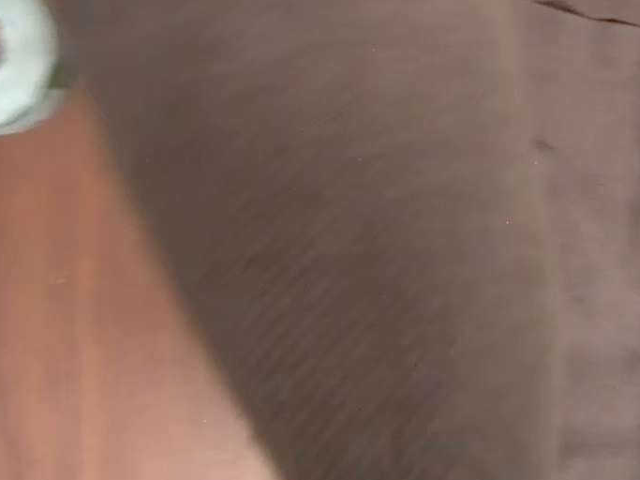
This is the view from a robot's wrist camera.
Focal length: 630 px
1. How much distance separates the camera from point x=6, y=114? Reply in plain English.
Point x=6, y=114 is at a depth of 23.9 cm.
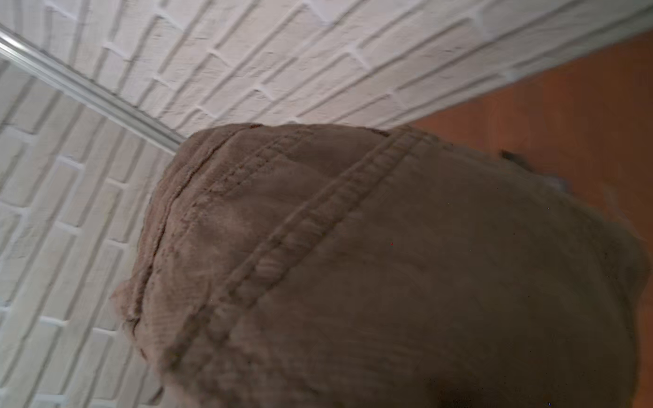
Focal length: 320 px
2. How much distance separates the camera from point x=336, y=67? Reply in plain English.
Point x=336, y=67 is at a depth of 48.0 cm.
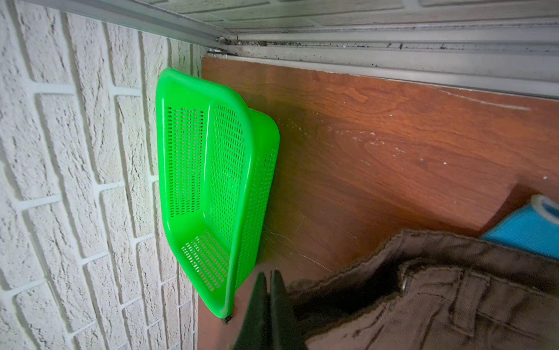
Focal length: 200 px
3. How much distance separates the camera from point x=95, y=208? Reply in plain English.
Point x=95, y=208 is at a depth of 37.3 cm.
